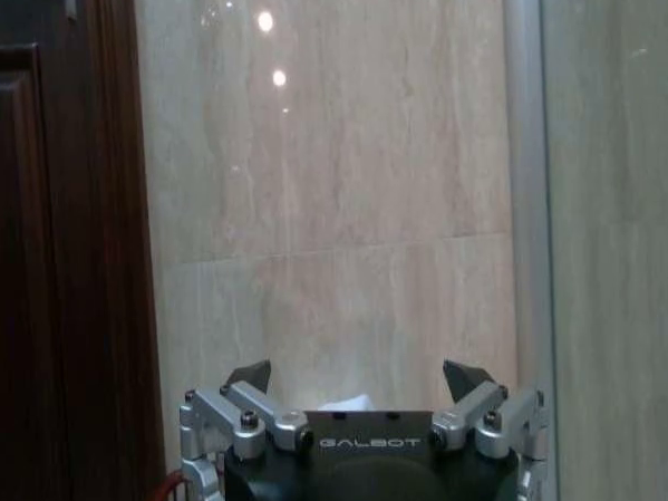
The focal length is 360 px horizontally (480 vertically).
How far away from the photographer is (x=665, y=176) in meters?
0.526

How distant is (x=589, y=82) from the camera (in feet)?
1.704

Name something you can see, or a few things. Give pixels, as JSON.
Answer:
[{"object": "hamper", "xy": [163, 494]}, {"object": "towel", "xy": [345, 402]}]

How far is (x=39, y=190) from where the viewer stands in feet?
1.843

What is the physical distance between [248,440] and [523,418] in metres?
0.109

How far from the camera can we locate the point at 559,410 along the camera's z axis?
510 mm

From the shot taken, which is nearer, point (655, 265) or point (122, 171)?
point (122, 171)

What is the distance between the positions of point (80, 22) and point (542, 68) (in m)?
0.602

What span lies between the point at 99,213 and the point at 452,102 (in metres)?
0.483

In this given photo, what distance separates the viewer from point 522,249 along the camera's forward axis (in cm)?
49.0

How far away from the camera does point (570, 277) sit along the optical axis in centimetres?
51.4

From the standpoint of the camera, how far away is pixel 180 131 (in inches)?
18.84

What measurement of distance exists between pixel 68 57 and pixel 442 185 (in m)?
0.583

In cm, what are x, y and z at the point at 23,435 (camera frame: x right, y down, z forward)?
(-48.2, 21.7, 57.0)

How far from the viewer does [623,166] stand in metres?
0.523

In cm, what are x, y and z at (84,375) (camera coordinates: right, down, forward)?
(-39.2, 14.7, 57.3)
